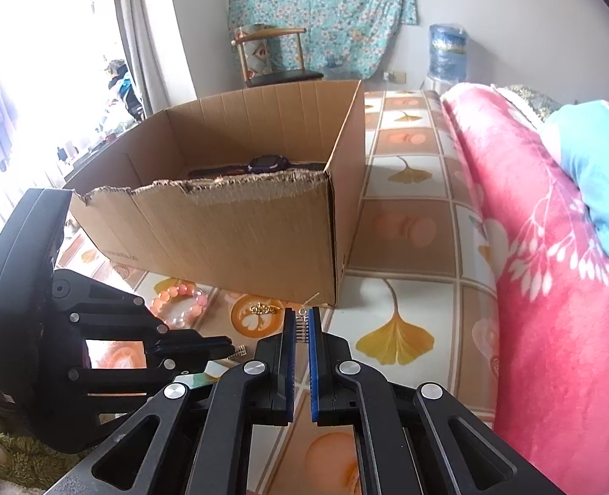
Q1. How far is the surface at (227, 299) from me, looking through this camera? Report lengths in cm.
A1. It's 20.2 cm away.

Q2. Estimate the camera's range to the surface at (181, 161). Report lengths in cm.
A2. It's 37.9 cm away.

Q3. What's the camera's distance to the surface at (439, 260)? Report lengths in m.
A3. It's about 0.190 m away.

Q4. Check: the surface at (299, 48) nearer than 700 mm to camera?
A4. no

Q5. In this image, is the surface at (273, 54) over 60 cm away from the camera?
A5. yes

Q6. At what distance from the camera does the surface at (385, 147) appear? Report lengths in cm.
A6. Estimated at 33.4 cm.

